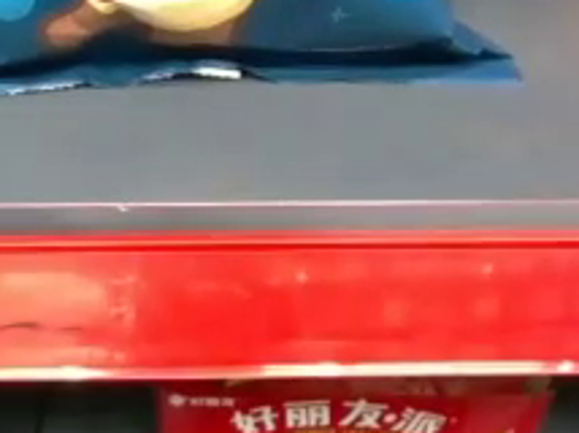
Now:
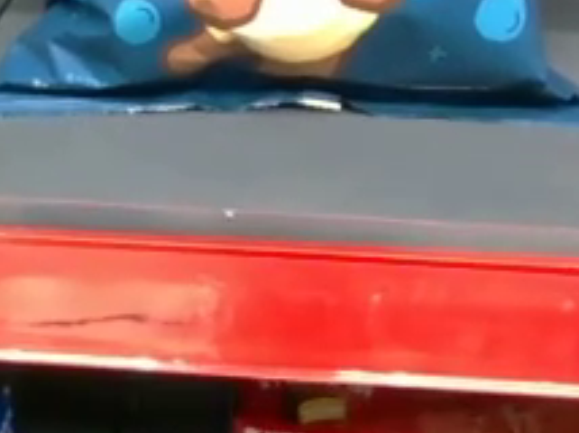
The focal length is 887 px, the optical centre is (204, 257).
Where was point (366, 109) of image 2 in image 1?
[267, 75]
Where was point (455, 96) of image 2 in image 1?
[361, 55]
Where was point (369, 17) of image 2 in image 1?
out of view
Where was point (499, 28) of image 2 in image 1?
out of view
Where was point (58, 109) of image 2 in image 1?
out of view
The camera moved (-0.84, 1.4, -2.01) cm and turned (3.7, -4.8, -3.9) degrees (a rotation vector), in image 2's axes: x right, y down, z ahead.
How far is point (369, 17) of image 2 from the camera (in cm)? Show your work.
Same point in image 1: out of view, so can't triangulate
Depth ≈ 28.4 cm
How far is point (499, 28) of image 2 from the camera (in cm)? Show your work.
Same point in image 1: out of view, so can't triangulate
Depth ≈ 29.6 cm
